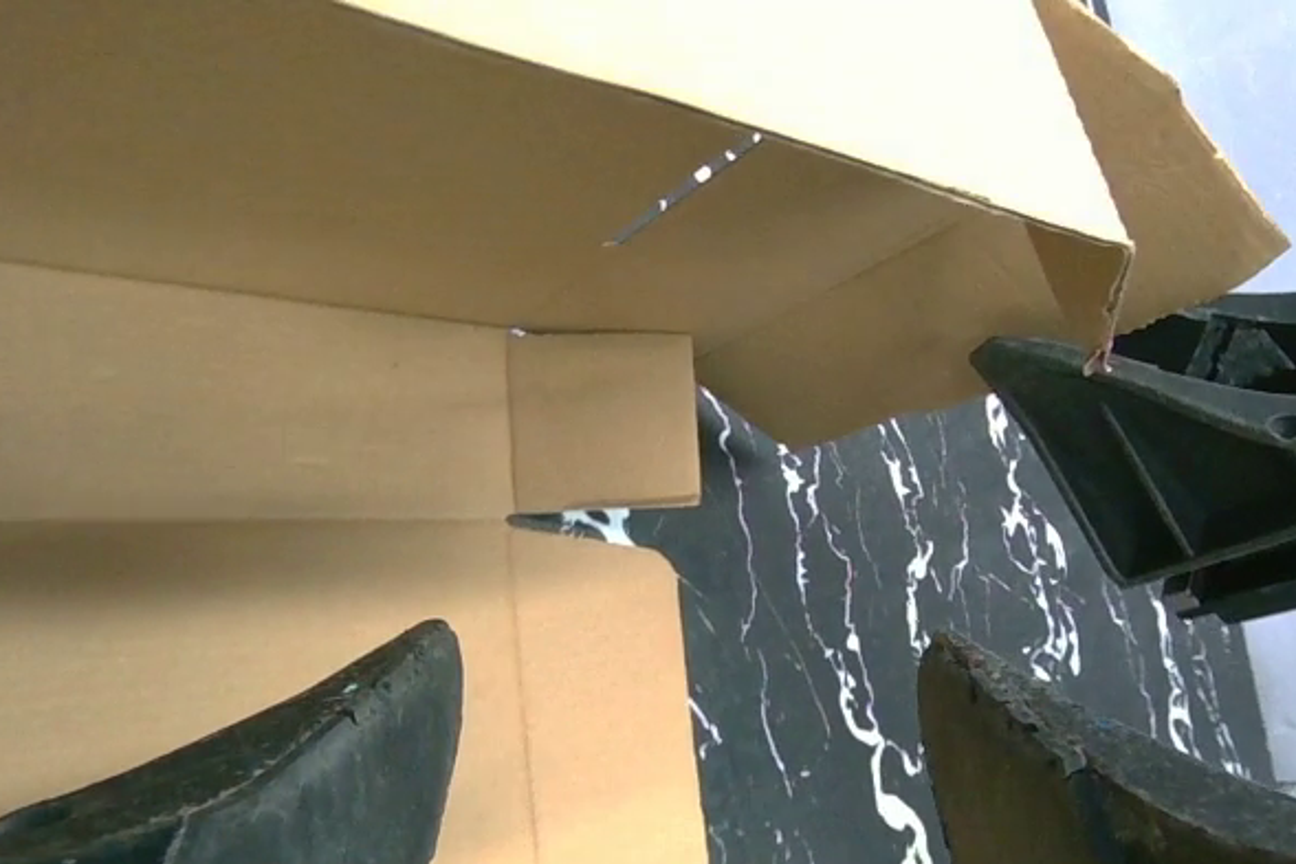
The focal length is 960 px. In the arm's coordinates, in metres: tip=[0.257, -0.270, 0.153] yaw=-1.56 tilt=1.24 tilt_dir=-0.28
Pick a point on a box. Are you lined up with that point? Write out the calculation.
Box: at (282, 275)
Going straight down, the gripper lands at: (357, 702)
Error right in the picture ≈ -0.037 m
Error up in the picture ≈ 0.102 m
Picture right, in the arm's axes = (cos(yaw), sin(yaw)) = (cos(-1.56), sin(-1.56)) = (0.011, -1.000)
Picture up, in the arm's axes = (-sin(yaw), cos(yaw)) = (1.000, 0.011)
Move = error right · picture right + error up · picture up = -0.037 · (0.011, -1.000) + 0.102 · (1.000, 0.011) = (0.102, 0.038) m
Target = tip + move = (0.257, -0.270) + (0.102, 0.038) = (0.359, -0.232) m
Length of the move = √(0.102² + 0.038²) = 0.109 m
Lined up (within 0.02 m)? 0.109 ≥ 0.02, so no
